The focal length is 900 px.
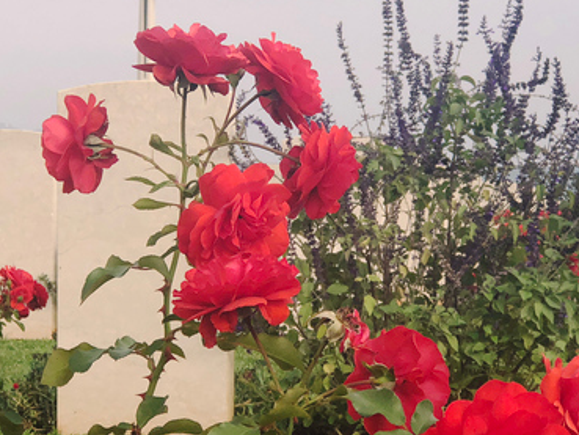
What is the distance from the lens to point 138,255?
13.5 feet

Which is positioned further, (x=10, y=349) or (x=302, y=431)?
(x=10, y=349)

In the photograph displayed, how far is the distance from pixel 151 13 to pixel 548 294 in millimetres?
6264

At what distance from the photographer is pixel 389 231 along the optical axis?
3.95 meters

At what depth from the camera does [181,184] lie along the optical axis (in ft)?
4.93

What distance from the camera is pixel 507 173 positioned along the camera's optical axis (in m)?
3.96

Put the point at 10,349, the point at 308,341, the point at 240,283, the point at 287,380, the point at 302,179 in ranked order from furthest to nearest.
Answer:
the point at 10,349
the point at 287,380
the point at 308,341
the point at 302,179
the point at 240,283

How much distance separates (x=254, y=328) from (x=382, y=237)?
8.80 feet

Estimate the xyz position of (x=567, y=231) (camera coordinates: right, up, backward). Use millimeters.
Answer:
(1249, -62, -4029)

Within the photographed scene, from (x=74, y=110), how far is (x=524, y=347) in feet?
9.56

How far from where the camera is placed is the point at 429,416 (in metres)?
1.13

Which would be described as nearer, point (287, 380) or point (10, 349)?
point (287, 380)

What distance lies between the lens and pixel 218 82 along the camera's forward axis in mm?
1542

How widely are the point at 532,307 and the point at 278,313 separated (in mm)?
2815

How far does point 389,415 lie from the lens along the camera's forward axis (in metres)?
1.14

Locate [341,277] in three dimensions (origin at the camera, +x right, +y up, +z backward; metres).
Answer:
(0.24, -0.27, -4.13)

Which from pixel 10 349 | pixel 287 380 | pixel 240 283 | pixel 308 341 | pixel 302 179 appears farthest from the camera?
pixel 10 349

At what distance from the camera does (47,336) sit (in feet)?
24.1

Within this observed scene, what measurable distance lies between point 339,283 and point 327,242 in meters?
0.25

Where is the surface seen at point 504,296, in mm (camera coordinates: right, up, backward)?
(934, -338, -3917)

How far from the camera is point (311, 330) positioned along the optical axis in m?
3.77

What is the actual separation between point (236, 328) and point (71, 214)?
10.3 feet
